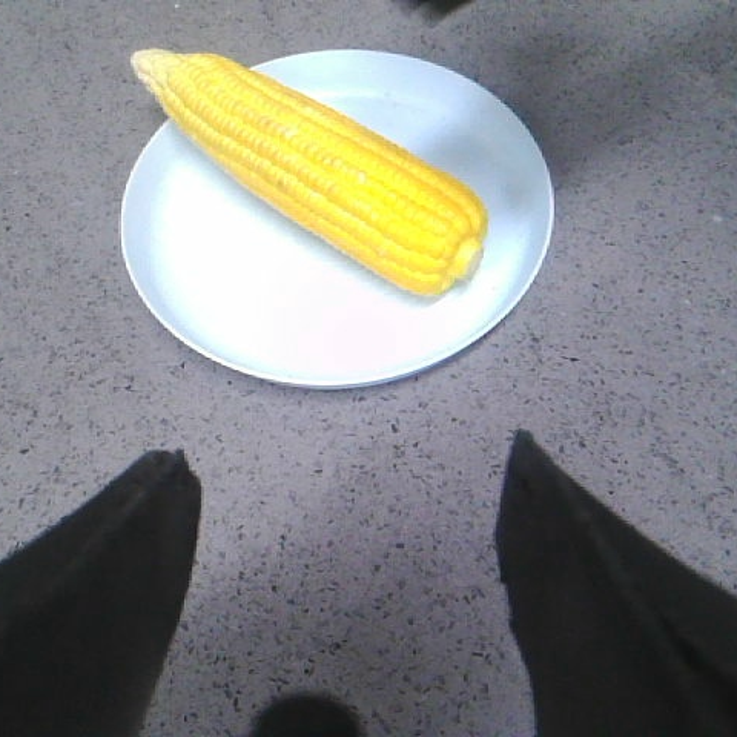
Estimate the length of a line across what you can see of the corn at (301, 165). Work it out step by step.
Actual size ≈ 4.5 cm
Endpoints: (277, 208), (333, 111)
Size in pixels = √((333 − 277)² + (208 − 111)²) = 112 px
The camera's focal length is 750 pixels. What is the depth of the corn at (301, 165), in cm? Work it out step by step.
Distance = focal length × actual size ÷ size in pixels = 750 × 4.5 ÷ 112 = 30.1 cm
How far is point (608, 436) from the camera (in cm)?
28.0
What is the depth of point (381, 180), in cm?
28.4
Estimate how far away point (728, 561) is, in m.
0.254
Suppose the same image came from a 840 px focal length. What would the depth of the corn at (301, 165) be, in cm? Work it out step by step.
Distance = focal length × actual size ÷ size in pixels = 840 × 4.5 ÷ 112 = 33.8 cm
